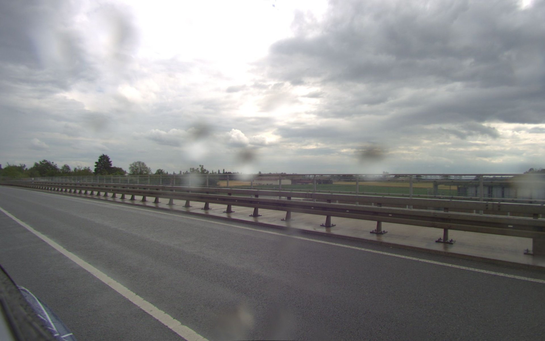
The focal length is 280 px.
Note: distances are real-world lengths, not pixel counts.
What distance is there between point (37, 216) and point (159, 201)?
4824 millimetres

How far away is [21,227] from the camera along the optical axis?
799 centimetres

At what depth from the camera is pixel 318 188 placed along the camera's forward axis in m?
11.7

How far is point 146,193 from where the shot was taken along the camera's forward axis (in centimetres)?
1368

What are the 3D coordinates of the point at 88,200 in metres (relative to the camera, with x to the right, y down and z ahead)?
(-11.18, 1.86, 17.65)

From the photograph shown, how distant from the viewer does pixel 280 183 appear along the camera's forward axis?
1254 cm

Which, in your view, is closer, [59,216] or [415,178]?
[415,178]

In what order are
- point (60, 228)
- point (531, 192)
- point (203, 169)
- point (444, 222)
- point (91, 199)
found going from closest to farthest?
point (444, 222) → point (60, 228) → point (91, 199) → point (531, 192) → point (203, 169)

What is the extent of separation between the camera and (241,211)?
10032 millimetres

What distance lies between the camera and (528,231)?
4.59 m

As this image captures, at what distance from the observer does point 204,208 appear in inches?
443

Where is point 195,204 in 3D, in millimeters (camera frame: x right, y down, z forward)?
(-3358, 1545, 13037)

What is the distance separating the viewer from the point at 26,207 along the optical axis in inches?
527

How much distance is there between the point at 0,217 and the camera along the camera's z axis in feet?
33.6

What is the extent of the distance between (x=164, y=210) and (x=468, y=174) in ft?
34.5

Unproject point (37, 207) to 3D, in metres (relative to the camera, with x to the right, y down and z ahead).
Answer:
(-11.10, 1.75, 13.63)

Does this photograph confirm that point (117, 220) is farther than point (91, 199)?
No

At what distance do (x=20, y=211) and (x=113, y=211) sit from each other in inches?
167

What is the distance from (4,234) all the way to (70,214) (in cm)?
352

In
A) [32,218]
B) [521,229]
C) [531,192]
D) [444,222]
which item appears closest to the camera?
[521,229]

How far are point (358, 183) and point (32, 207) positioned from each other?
1492 centimetres

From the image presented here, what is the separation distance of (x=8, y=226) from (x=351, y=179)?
10.9 metres

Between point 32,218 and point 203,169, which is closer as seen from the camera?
point 32,218
